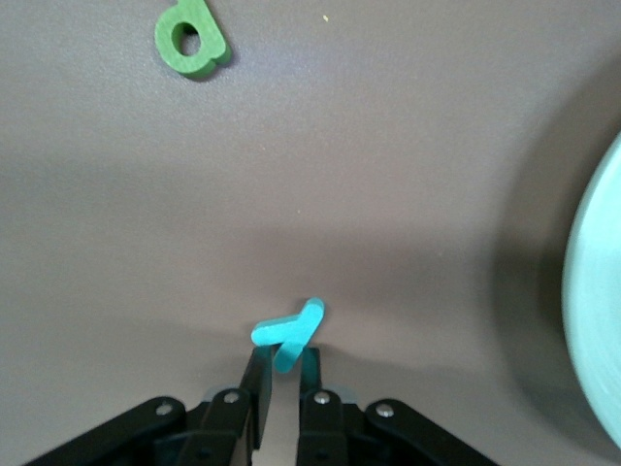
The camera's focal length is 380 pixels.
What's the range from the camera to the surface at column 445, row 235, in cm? 15.3 cm
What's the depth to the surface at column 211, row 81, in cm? 14.7 cm
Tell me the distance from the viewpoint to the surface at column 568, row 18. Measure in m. 0.137 m
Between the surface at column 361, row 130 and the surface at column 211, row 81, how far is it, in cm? 6.2 cm
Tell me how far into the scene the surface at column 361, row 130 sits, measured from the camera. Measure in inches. 5.8 in
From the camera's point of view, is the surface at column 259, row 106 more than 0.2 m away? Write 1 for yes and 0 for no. 0
